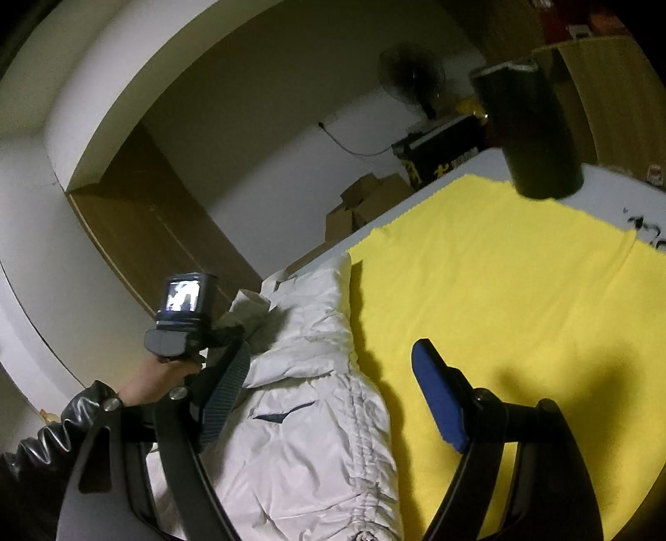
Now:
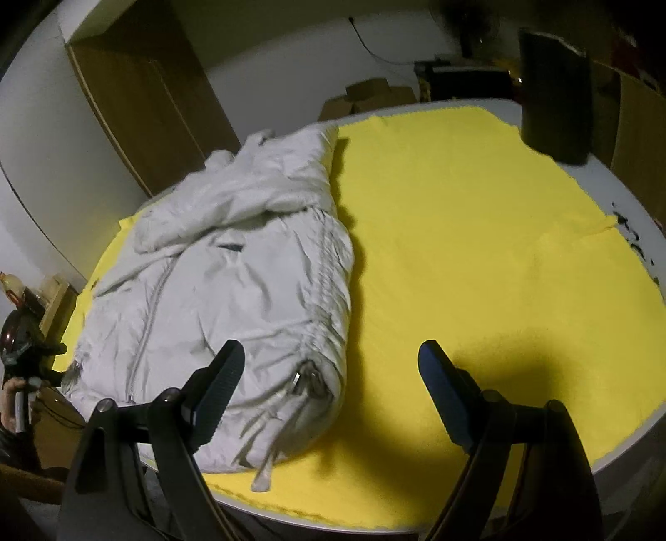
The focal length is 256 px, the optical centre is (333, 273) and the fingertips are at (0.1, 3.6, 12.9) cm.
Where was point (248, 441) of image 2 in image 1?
out of view
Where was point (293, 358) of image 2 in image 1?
[347, 530]
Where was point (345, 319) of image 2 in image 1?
[392, 480]
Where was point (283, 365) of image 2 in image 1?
[340, 537]
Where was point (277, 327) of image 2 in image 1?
[328, 504]
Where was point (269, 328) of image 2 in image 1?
[321, 505]
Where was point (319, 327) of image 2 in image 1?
[367, 498]
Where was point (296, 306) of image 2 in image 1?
[342, 484]
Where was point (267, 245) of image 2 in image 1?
[302, 421]
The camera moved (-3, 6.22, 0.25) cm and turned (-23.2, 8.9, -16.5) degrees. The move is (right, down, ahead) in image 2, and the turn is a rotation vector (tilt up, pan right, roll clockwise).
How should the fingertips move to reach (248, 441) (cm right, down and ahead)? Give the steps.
Same point in image 1: out of view, so can't triangulate
Estimated depth ≈ 13.7 cm
Right of the camera ≈ -5.7 cm
Down from the camera ≈ 11.3 cm
From the fingertips = (right, down, depth) - fingertips = (-5.7, 11.3, 13.7) - (0.1, 3.6, 12.9) = (-5.8, 7.7, 0.8) cm
Would closing now pinch that exact spot? no
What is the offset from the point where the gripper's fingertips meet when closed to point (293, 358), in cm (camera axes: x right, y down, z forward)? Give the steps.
Same point in image 1: (347, 530)
Lens distortion: too large to triangulate
Estimated depth ≈ 17.4 cm
Right of the camera ≈ -2.9 cm
Down from the camera ≈ 6.1 cm
From the fingertips = (right, down, depth) - fingertips = (-2.9, 6.1, 17.4) - (0.1, 3.6, 12.9) = (-3.0, 2.5, 4.5) cm
Would closing now pinch that exact spot? no
